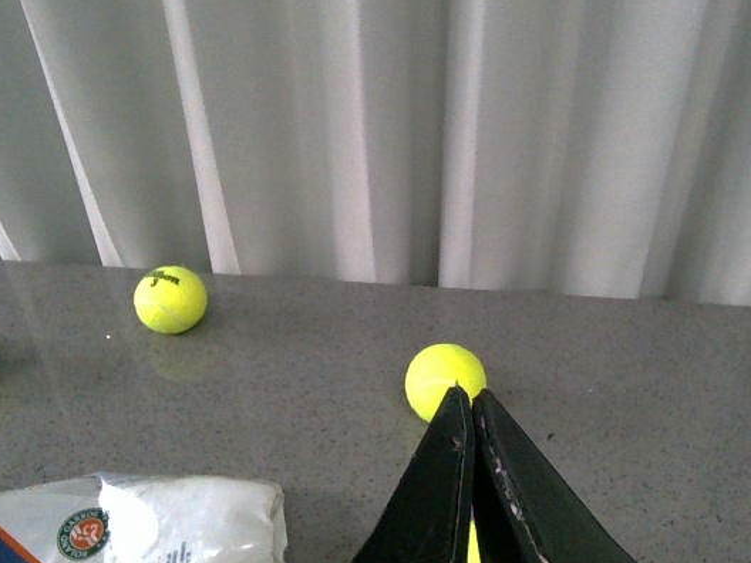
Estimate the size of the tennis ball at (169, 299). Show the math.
Actual span ≈ 6.9 cm
Edges: (145, 324), (196, 274)
Span in pixels = √((196 - 145)² + (324 - 274)²) = 71 px
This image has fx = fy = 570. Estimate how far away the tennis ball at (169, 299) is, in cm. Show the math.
Depth = focal length × actual span / span in pixels = 570 × 6.9 / 71 = 55.4 cm
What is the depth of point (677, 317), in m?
0.629
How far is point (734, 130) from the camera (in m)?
0.583
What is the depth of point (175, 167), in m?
0.672
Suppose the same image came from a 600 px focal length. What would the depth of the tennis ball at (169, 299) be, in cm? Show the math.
Depth = focal length × actual span / span in pixels = 600 × 6.9 / 71 = 58.3 cm
